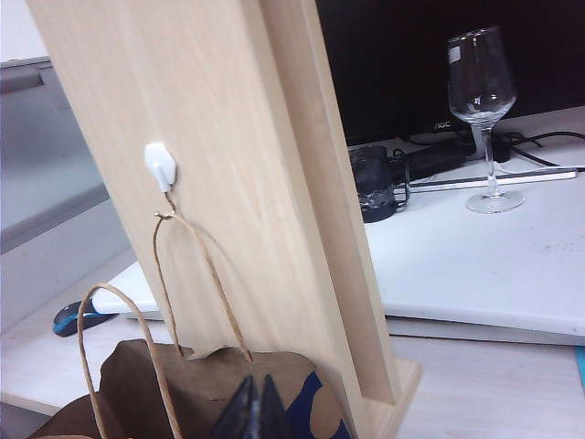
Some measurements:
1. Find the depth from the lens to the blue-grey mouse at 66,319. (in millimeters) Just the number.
667
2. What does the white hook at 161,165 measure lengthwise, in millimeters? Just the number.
31
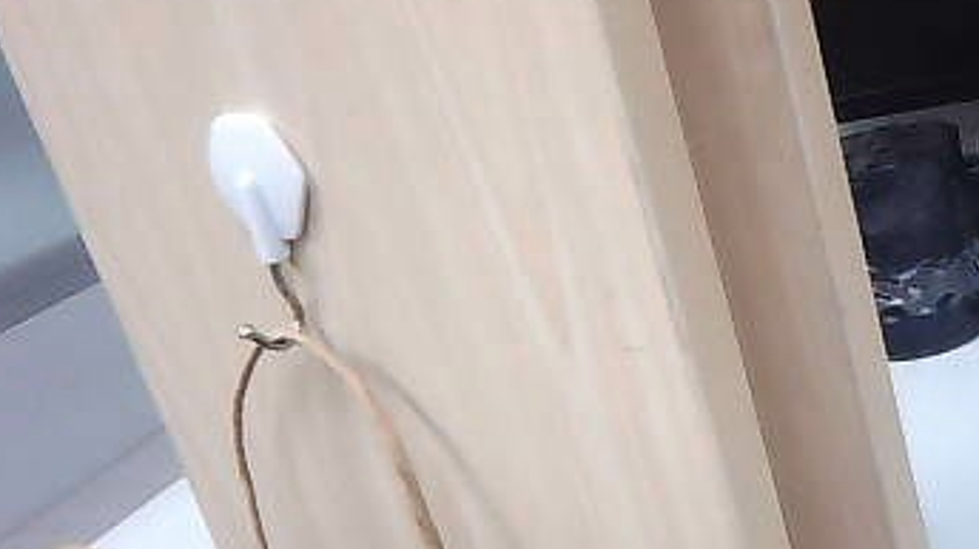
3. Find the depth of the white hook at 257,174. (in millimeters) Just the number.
289
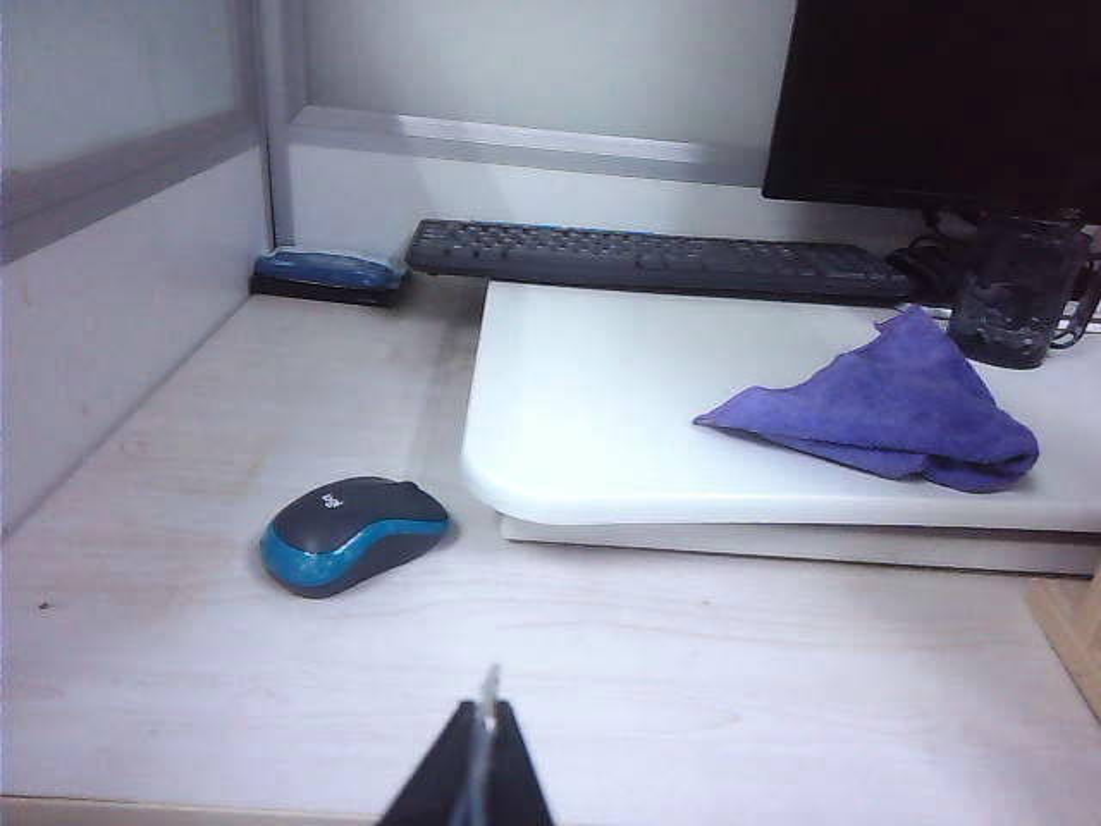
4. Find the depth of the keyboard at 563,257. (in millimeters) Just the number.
678
